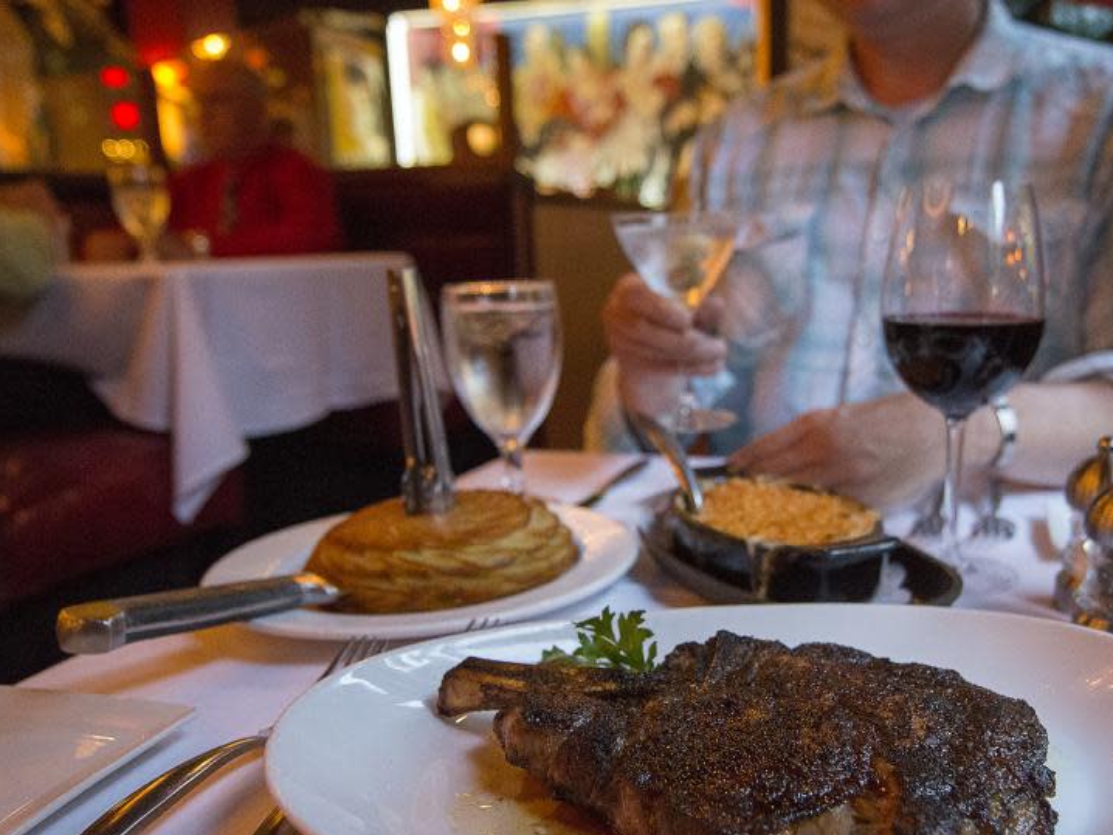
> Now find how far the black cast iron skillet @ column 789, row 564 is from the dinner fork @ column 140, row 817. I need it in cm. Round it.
Around 33 cm
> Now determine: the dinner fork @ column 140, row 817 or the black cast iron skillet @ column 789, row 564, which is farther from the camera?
The black cast iron skillet
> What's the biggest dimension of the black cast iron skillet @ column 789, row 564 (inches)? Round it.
Around 7 in
